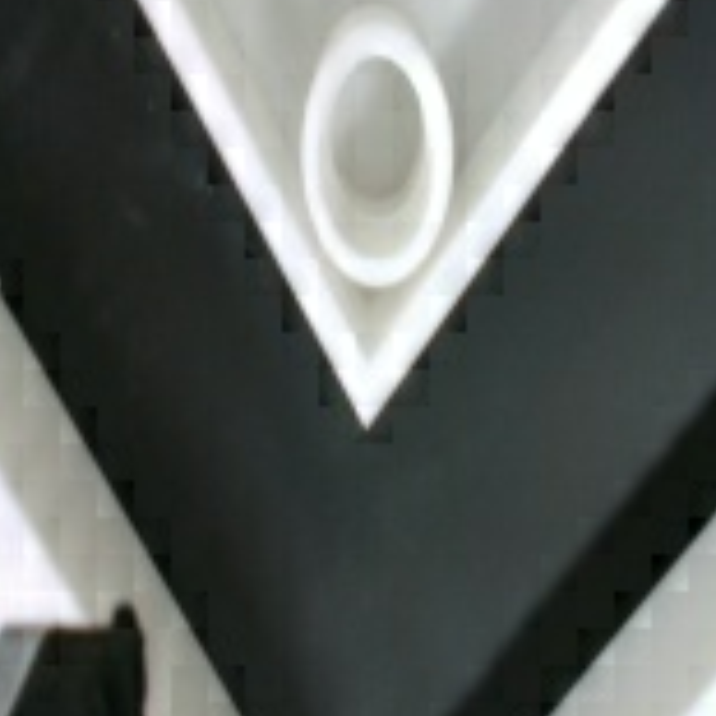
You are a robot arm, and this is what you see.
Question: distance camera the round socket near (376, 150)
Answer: 18.3 cm

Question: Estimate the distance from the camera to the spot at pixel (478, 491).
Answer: 20.1 cm

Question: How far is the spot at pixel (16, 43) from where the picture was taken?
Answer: 17.9 cm

